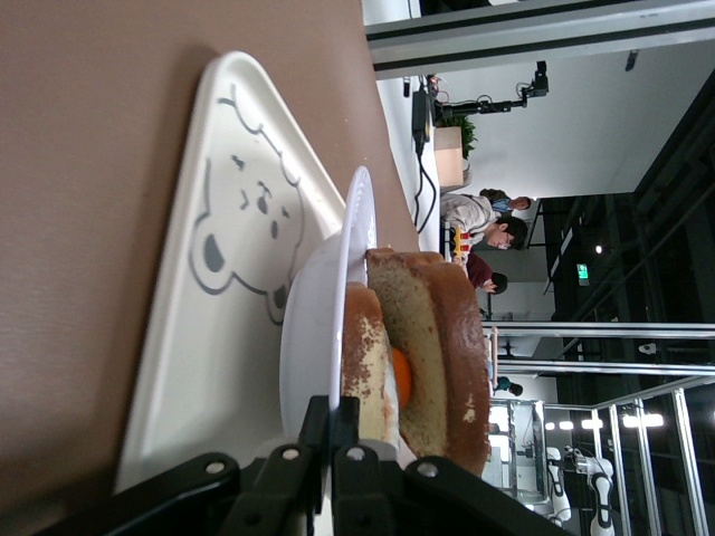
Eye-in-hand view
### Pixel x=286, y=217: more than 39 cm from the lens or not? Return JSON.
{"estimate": false}

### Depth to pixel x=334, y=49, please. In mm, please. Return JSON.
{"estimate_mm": 373}

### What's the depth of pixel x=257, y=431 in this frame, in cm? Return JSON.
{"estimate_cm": 22}

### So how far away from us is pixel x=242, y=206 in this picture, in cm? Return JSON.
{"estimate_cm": 22}

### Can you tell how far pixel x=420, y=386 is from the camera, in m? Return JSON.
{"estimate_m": 0.19}

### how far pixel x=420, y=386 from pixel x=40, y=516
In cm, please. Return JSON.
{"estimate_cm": 13}

